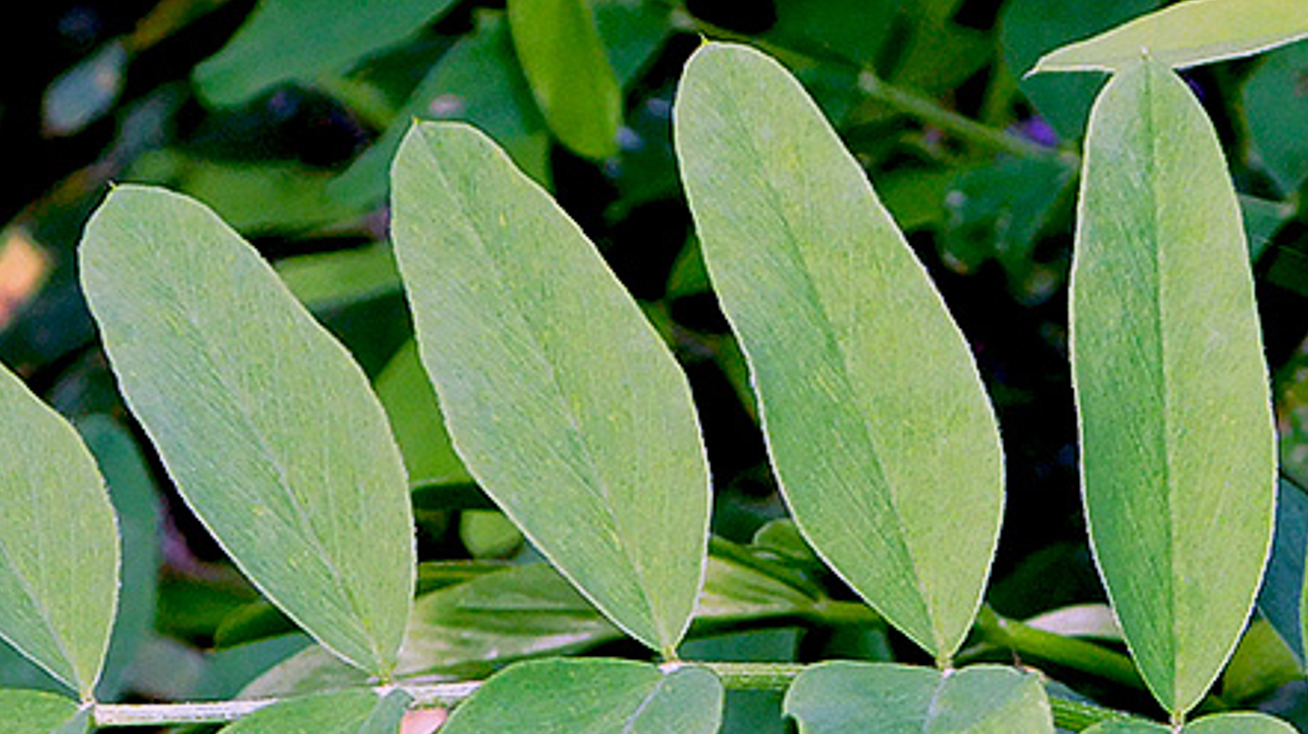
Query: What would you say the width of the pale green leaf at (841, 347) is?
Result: Around 0.008 meters
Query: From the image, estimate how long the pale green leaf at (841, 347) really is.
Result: Around 0.025 meters
